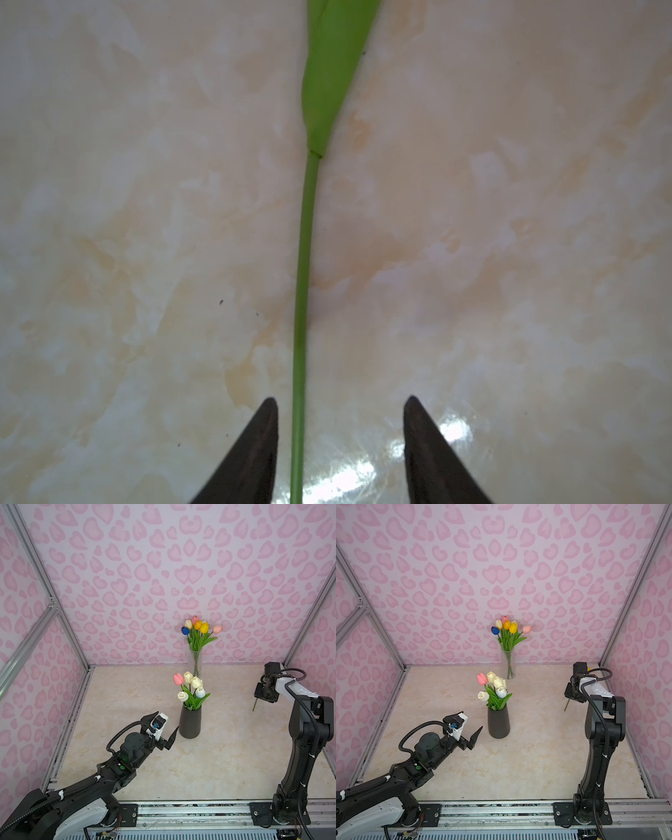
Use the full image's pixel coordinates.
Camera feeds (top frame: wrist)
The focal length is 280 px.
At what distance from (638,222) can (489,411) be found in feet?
0.314

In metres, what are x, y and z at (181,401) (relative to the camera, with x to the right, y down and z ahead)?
(-0.069, 0.062, 0.126)

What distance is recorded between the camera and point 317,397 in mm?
123

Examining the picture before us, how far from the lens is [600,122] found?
0.113 m

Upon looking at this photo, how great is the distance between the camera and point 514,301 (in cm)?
11.8

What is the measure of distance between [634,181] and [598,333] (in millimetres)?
60

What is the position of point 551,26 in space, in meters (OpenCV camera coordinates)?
(0.086, -0.085, 0.112)

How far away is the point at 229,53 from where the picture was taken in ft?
0.386

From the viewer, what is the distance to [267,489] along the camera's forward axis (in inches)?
3.23

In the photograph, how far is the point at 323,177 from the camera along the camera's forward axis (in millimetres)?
118

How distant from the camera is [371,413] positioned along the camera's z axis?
0.403 feet

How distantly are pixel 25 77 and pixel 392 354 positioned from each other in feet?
0.632

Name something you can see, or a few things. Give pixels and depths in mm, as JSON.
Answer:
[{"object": "marbled table", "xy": [549, 218], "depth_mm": 116}]

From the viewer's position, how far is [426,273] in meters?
0.119

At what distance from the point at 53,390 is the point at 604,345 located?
242 millimetres
